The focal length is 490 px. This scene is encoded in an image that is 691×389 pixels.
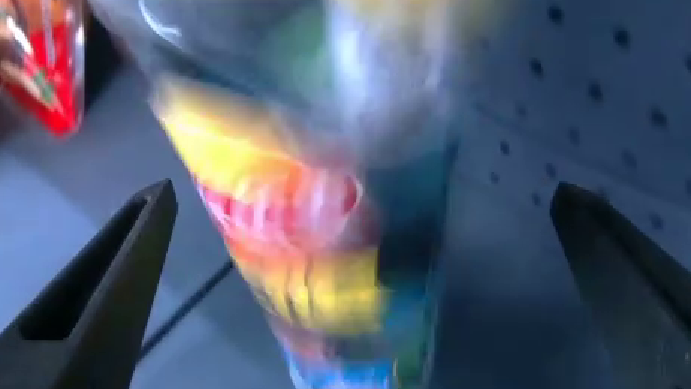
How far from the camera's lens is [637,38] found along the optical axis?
0.187 meters

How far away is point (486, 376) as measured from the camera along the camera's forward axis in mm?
218

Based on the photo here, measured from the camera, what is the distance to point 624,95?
0.203m

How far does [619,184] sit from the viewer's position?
230mm

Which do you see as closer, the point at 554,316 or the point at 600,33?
the point at 600,33

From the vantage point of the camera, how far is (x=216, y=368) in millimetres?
222

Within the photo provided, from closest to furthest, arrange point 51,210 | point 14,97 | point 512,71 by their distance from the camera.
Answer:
point 512,71 → point 51,210 → point 14,97

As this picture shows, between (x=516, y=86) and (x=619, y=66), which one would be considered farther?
(x=516, y=86)

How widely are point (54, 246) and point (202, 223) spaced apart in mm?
83

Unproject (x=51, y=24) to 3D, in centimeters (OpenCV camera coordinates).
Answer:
(-17.6, -10.1, 29.1)

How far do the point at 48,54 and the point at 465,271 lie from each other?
0.903 ft

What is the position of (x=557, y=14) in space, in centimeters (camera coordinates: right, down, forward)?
(8.2, -7.0, 19.9)

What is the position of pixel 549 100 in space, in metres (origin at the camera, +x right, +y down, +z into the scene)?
(0.090, -0.041, 0.226)

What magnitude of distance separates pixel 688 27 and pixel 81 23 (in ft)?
1.023

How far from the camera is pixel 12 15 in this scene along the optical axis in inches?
10.90

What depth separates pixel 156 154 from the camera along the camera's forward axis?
1.004ft

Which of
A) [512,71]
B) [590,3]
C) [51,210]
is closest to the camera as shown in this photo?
[590,3]

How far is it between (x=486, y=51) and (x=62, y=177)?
0.254 metres

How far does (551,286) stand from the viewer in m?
0.243

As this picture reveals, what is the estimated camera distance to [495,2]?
0.211 meters

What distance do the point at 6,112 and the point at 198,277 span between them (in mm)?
202

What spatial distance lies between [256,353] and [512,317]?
121 millimetres

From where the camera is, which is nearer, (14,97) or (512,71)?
(512,71)
